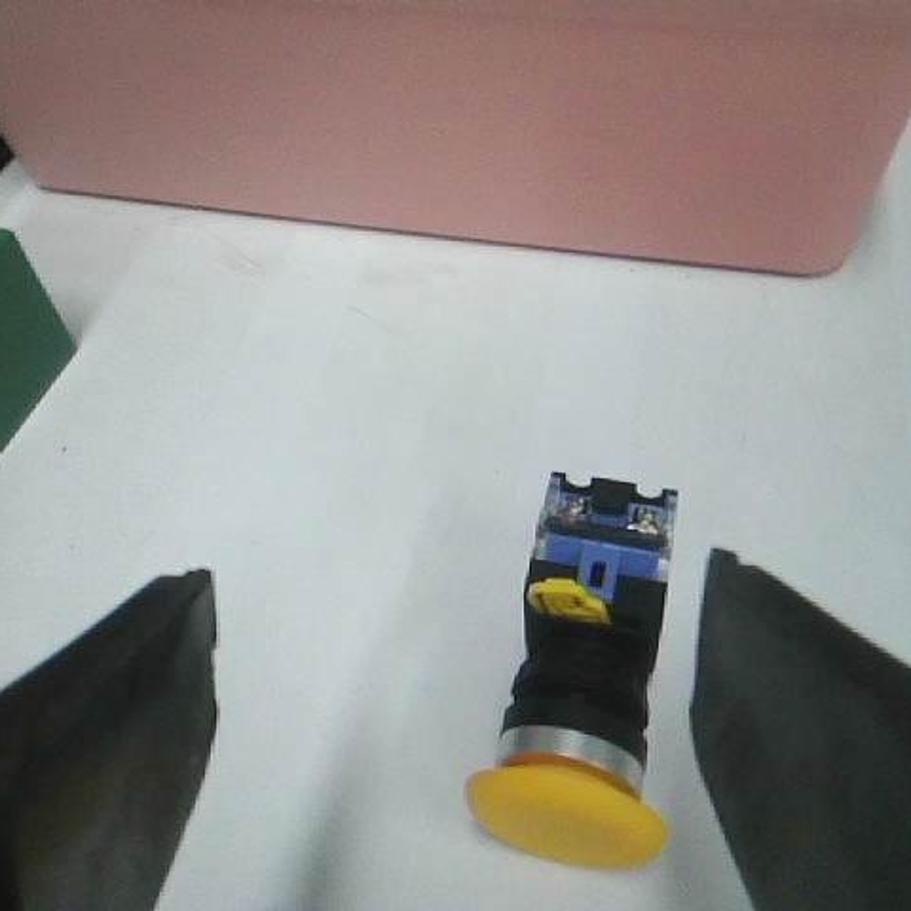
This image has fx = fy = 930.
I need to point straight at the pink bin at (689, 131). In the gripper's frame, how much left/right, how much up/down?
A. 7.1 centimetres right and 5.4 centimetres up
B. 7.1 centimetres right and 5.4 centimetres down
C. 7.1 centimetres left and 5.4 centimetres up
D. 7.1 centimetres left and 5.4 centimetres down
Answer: A.
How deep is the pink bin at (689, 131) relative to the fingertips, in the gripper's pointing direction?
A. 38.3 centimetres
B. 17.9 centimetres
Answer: B.
